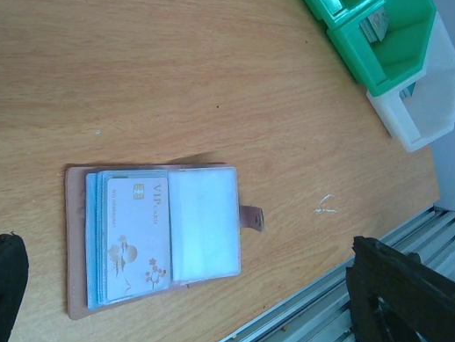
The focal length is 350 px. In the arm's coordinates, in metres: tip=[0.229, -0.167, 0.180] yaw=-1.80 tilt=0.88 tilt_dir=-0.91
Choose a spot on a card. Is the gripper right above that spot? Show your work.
Card: pixel (137, 224)
Going straight down, the gripper lands at: (33, 221)
Gap right in the image ≈ 0.073 m
Gap up in the image ≈ -0.004 m
Image right, in the arm's axes = (cos(yaw), sin(yaw)) = (cos(-1.80), sin(-1.80)) = (-0.227, -0.974)
Image up, in the arm's axes = (-sin(yaw), cos(yaw)) = (0.974, -0.227)
Move = gap right × image right + gap up × image up = 0.073 × (-0.227, -0.974) + (-0.004) × (0.974, -0.227) = (-0.020, -0.070) m
New position = tip + move = (0.229, -0.167) + (-0.020, -0.070) = (0.209, -0.237) m
Distance to move = √((-0.020)² + (-0.070)²) = 0.073 m
Lined up (within 0.02 m)? 0.073 ≥ 0.02, so no
